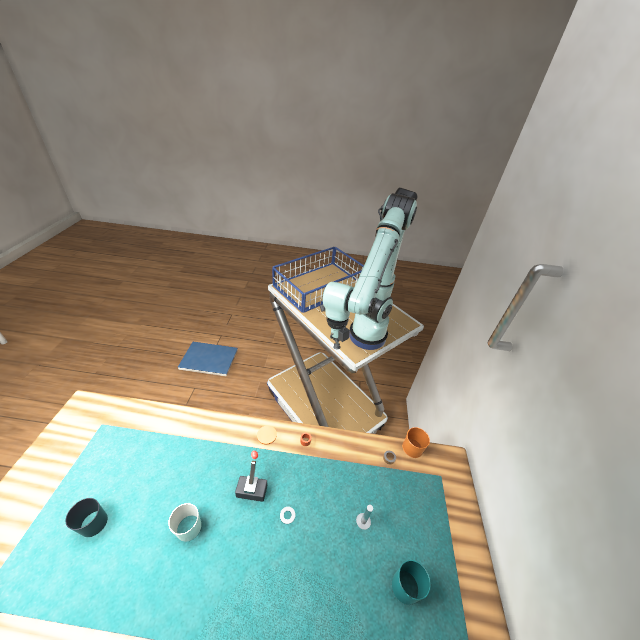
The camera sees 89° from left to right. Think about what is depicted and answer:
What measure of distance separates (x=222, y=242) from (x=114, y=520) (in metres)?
3.380

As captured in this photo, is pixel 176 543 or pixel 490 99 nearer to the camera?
pixel 176 543

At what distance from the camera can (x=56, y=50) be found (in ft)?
9.866

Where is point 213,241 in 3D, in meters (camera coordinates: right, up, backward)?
(-1.312, 0.967, -3.977)

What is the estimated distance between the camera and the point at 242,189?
365.2 cm

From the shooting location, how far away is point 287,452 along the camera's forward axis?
1.267 metres

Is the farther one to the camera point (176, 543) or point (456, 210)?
point (456, 210)

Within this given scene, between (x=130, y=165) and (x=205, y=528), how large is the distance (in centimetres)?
393.8

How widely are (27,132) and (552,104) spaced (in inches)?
182.78

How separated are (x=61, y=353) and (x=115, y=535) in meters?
2.044

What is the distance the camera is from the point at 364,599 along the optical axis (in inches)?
37.42

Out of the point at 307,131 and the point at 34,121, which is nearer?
the point at 307,131

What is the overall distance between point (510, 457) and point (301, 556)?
2.421 feet

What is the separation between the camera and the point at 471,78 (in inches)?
109.84

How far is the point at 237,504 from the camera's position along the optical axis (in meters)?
1.114

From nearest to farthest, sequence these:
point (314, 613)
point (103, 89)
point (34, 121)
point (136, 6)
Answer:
point (314, 613) → point (136, 6) → point (103, 89) → point (34, 121)

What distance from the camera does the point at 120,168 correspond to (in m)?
3.659

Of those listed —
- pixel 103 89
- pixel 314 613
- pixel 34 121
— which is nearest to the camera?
pixel 314 613

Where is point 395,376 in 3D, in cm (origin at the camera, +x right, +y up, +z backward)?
(60.4, -45.2, -258.5)

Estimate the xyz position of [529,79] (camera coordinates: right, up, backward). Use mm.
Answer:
(1784, 2048, -2750)

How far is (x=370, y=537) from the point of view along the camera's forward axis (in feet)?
3.513

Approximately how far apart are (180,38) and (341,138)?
5.361ft

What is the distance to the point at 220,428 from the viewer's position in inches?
52.29
